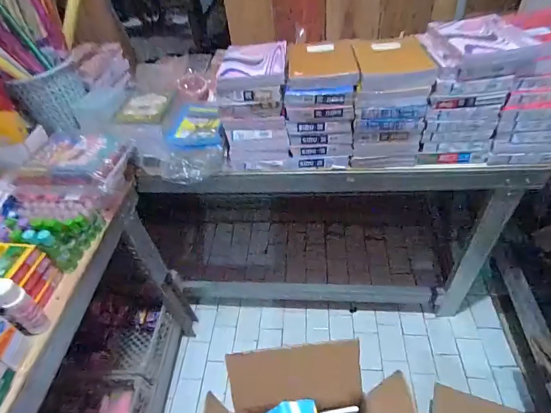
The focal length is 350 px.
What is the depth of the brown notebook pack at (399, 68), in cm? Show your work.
Edge pixels: (359, 68), (436, 63)
Physical size: about 18.6 cm
Size in the image = sqrt((436 - 359)^2 + (68 - 63)^2) = 77 px
Distance from the camera = focal length * physical size / size in the image = 350 * 18.6 / 77 = 84.5 cm
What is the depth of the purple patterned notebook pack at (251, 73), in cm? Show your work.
Edge pixels: (216, 73), (285, 73)
Physical size: about 17.8 cm
Size in the image = 285 - 216 = 69 px
Distance from the camera = focal length * physical size / size in the image = 350 * 17.8 / 69 = 90.3 cm
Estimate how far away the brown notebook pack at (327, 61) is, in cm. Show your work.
Edge pixels: (287, 72), (358, 67)
Physical size: about 17.8 cm
Size in the image = sqrt((358 - 287)^2 + (72 - 67)^2) = 71 px
Distance from the camera = focal length * physical size / size in the image = 350 * 17.8 / 71 = 87.7 cm
